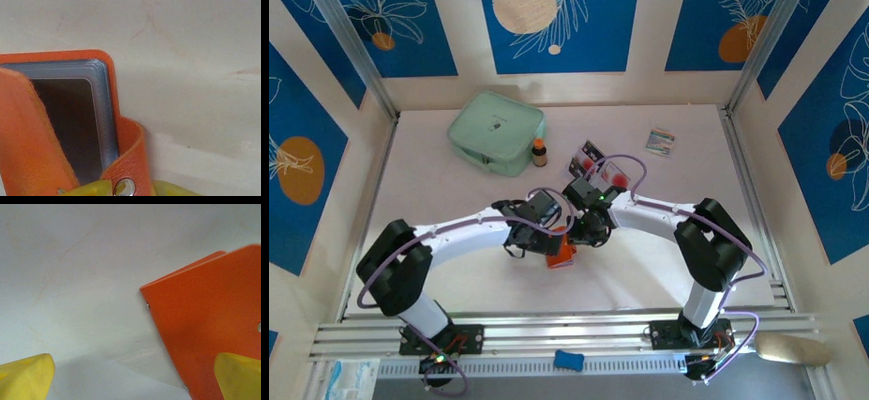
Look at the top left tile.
Measured from the camera, the silver snap button at (125, 190) is 10.0 centimetres away.
The side offset from the fingertips to the silver snap button at (125, 190) works out to 0.2 centimetres to the left.
